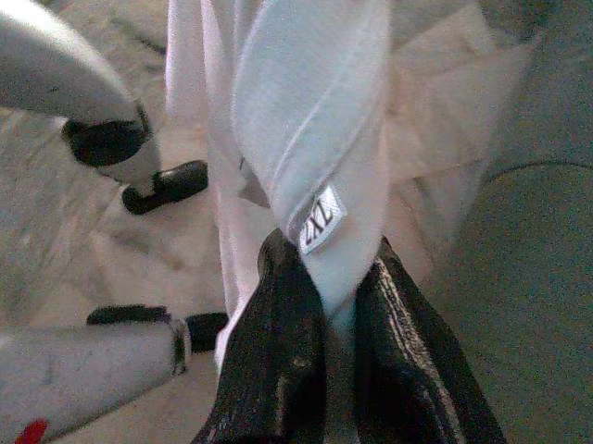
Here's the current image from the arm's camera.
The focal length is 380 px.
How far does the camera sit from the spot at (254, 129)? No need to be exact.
about 70 mm
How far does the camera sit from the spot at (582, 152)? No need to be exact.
about 359 mm
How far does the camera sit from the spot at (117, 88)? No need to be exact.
about 390 mm
